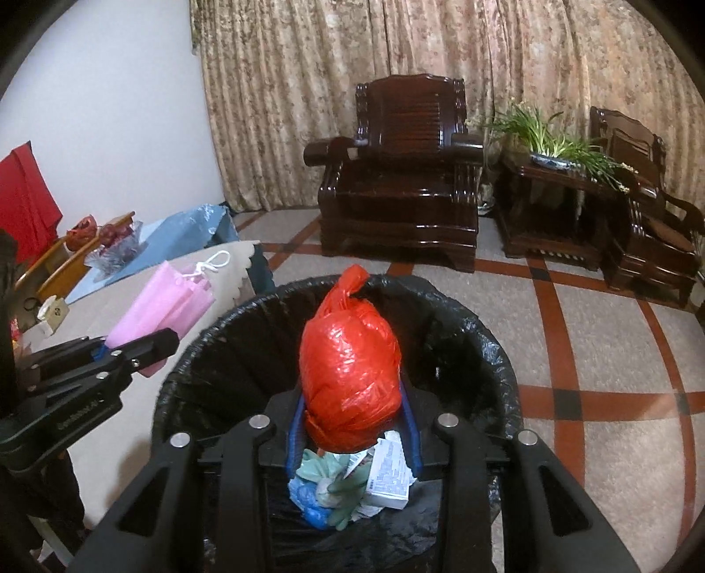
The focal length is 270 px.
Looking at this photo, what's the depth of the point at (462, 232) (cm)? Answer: 108.9 cm
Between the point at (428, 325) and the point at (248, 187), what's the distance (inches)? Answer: 98.9 in
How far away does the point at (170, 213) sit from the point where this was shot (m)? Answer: 1.821 m
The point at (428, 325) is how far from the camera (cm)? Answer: 27.1 cm
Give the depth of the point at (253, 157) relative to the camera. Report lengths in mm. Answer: 2061 mm
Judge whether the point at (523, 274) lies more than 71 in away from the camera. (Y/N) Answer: N
